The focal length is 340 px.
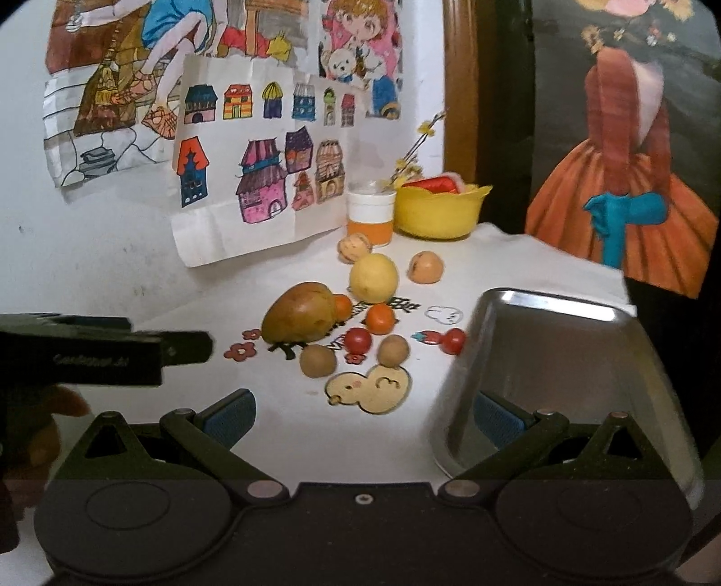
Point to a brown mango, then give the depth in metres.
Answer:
[301, 318], 0.290 metres

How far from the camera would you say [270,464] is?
190mm

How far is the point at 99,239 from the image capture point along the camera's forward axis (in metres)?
0.264

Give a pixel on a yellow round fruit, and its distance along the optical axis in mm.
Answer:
(374,277), 362 mm

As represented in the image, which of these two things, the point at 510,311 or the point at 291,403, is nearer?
the point at 291,403

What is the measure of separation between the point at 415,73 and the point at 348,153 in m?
0.316

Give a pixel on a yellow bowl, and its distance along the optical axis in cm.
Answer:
[440, 209], 55.3 cm

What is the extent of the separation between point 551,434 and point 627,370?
0.904 feet

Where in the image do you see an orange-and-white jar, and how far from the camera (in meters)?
[371,216], 0.545 meters

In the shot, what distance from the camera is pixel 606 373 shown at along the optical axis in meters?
0.254

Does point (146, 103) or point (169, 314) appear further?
point (169, 314)

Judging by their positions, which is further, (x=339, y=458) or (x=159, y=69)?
(x=159, y=69)

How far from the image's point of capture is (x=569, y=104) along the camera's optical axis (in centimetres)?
63.5

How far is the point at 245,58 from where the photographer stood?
1.053ft

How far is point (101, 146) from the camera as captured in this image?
0.758ft

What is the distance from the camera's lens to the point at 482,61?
57.9 centimetres

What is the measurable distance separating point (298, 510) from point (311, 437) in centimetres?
17.2

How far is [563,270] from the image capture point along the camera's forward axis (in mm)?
503

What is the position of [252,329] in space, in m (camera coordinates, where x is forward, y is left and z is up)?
(0.333, 0.114, -0.019)

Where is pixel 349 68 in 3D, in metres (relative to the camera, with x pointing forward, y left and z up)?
(0.473, 0.026, 0.418)

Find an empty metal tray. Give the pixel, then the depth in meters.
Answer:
[554, 361], 0.279 meters

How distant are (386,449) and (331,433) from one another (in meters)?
0.039
